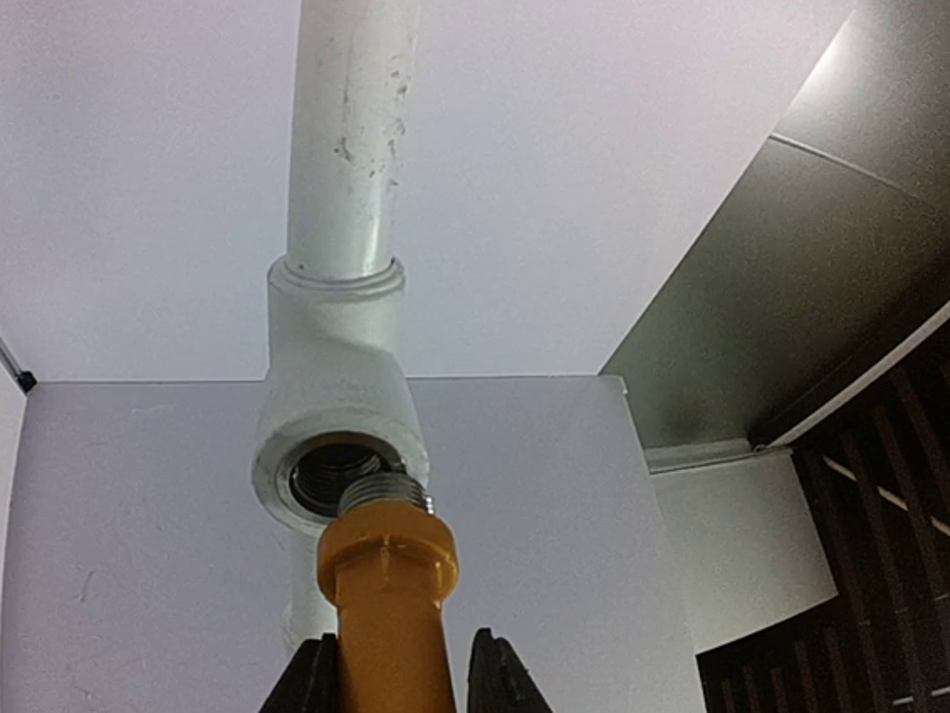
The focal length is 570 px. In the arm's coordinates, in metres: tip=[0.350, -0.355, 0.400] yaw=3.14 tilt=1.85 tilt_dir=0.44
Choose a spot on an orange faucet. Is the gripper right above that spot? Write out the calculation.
Orange faucet: pixel (388, 564)
Spot straight below the gripper: (337, 668)
Gap right in the picture ~ -0.008 m (as if seen from straight overhead; perspective puts the point's pixel right of the landing spot)
Gap up in the picture ~ -0.016 m (as if seen from straight overhead; perspective puts the point's pixel above the landing spot)
Picture right, in the arm's axes = (cos(yaw), sin(yaw)) = (cos(3.14), sin(3.14)) = (-1.000, 0.002)
Picture up, in the arm's axes = (-sin(yaw), cos(yaw)) = (-0.002, -1.000)
Move = gap right * picture right + gap up * picture up = -0.008 * (-1.000, 0.002) + (-0.016) * (-0.002, -1.000) = (0.008, 0.016) m
Target = tip + move = (0.350, -0.355) + (0.008, 0.016) = (0.358, -0.339) m
Distance to move = sqrt(0.008**2 + 0.016**2) = 0.018 m
Lined up (within 0.02 m)? 0.018 < 0.02, so yes
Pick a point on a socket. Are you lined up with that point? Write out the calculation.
Socket: pixel (321, 477)
Spot straight below the gripper: (337, 668)
Gap right in the picture ~ -0.031 m
Gap up in the picture ~ -0.028 m (as if seen from straight overhead; perspective puts the point's pixel above the landing spot)
Picture right, in the arm's axes = (cos(yaw), sin(yaw)) = (cos(3.14), sin(3.14)) = (-1.000, 0.002)
Picture up, in the arm's axes = (-sin(yaw), cos(yaw)) = (-0.002, -1.000)
Move = gap right * picture right + gap up * picture up = -0.031 * (-1.000, 0.002) + (-0.028) * (-0.002, -1.000) = (0.031, 0.028) m
Target = tip + move = (0.350, -0.355) + (0.031, 0.028) = (0.381, -0.327) m
Distance to move = sqrt(0.031**2 + 0.028**2) = 0.042 m
Lined up (within 0.02 m)? 0.042 >= 0.02, so no
